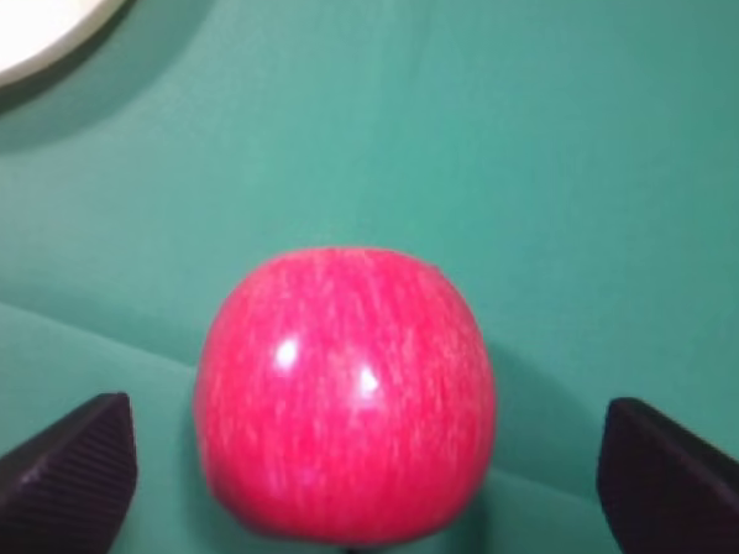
which is nearer, point (140, 34) or the apple at (345, 396)
apple at (345, 396)
what is distance of point (12, 537) to the camera
Give it in m. Number only.
0.082
Tell me the distance from the camera to point (360, 165). Give it in m. Number only.
0.210
Tell me the distance from the camera to point (106, 178). Give it in m. Number only.
0.214
Point (12, 537) to the apple at (345, 396), how far (m)? Number only.
0.060
